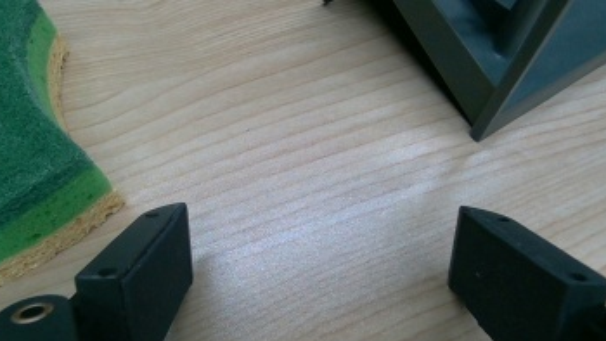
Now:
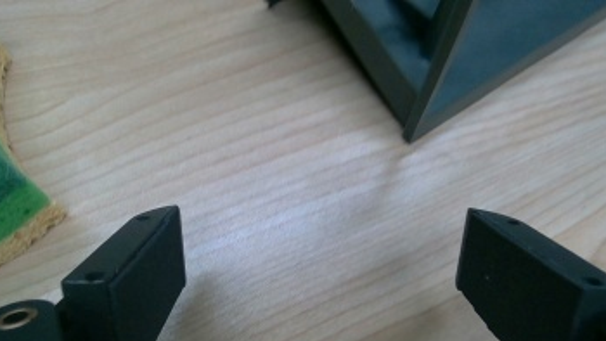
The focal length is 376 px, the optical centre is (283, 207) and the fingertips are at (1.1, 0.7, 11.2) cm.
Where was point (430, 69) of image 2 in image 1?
[512, 61]
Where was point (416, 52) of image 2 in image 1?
[489, 45]
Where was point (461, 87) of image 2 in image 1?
[537, 83]
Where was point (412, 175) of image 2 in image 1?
[483, 174]
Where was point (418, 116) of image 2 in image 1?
[493, 112]
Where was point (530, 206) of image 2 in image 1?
out of view
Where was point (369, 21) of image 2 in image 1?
[442, 10]
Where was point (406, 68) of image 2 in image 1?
[480, 61]
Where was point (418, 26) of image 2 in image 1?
[490, 19]
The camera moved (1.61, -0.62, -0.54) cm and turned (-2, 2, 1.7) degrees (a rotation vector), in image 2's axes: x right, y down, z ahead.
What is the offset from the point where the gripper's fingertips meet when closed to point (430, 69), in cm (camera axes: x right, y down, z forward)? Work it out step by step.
Match in image 1: (512, 61)
Lens distortion: small
With the camera's turn undone = (512, 61) rotated by (2, -2, -1.7) degrees = (493, 42)
Disparity in x = 493 − 430 = 63 px
Pixels from centre = 493 − 283 = 210 px
Depth = (focal length × move right − pixels from centre × move ahead) / disparity = (376 × 1.61 − 210 × (-0.54)) / 63 = (605.36 − (-113.4)) / 63 = 718.76 / 63 = 11.4 cm
Right of the camera = (x − centre x) × depth / focal length = (430 − 283) × 11.4 / 376 = 4.5 cm
Down from the camera = (y − centre y) × depth / focal length = (69 − 207) × 11.4 / 376 = -4.2 cm
From the fingertips = (right, down, depth) − fingertips = (4.5, -4.2, 11.4) − (1.1, 0.7, 11.2) = (3.4, -4.9, 0.2) cm
Is that point where the fingertips would close? no
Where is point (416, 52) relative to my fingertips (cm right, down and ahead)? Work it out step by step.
Match in image 1: (489, 45)
Lens distortion: small
With the camera's turn undone = (489, 45) rotated by (2, -2, -1.7) degrees = (470, 26)
Disparity in x = 470 − 416 = 54 px
Pixels from centre = 470 − 283 = 187 px
Depth = (focal length × move right − pixels from centre × move ahead) / disparity = (376 × 1.61 − 187 × (-0.54)) / 54 = (605.36 − (-100.98)) / 54 = 706.34 / 54 = 13.1 cm
Right of the camera = (x − centre x) × depth / focal length = (416 − 283) × 13.1 / 376 = 4.6 cm
Down from the camera = (y − centre y) × depth / focal length = (52 − 207) × 13.1 / 376 = -5.4 cm
From the fingertips = (right, down, depth) − fingertips = (4.6, -5.4, 13.1) − (1.1, 0.7, 11.2) = (3.5, -6.1, 1.9) cm
Is that point where the fingertips would close? no
